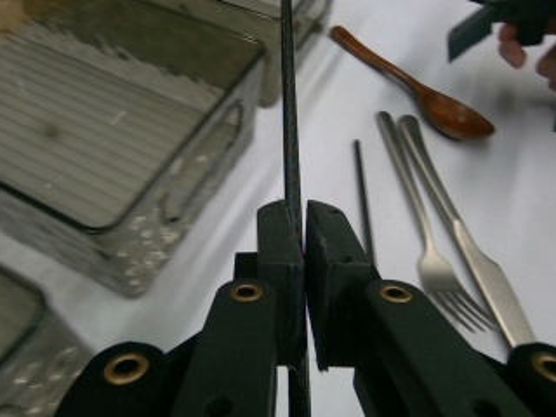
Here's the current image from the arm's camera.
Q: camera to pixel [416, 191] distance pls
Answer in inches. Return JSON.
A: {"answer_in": 10.6}
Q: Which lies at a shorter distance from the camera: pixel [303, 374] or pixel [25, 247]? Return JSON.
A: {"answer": "pixel [303, 374]"}
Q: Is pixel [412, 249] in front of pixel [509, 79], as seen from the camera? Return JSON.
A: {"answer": true}
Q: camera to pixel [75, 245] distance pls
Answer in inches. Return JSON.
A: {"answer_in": 6.5}
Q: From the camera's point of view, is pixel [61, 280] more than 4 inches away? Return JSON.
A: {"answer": true}
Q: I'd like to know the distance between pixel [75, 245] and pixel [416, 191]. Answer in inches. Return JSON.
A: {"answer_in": 8.5}
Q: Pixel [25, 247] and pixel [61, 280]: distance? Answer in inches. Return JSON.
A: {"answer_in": 1.3}
